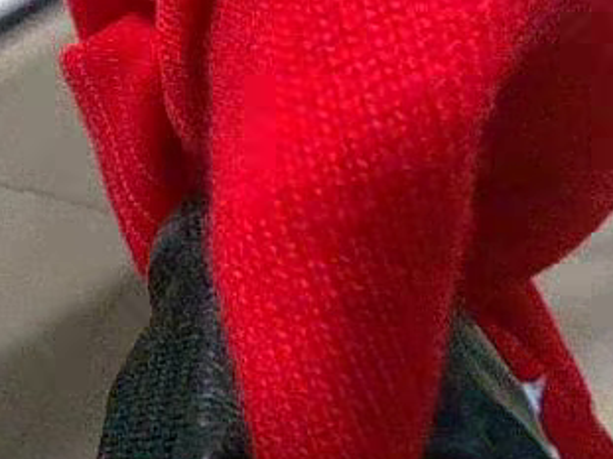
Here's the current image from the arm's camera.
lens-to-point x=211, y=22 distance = 6 cm
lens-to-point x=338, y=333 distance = 6 cm
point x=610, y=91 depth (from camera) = 7 cm
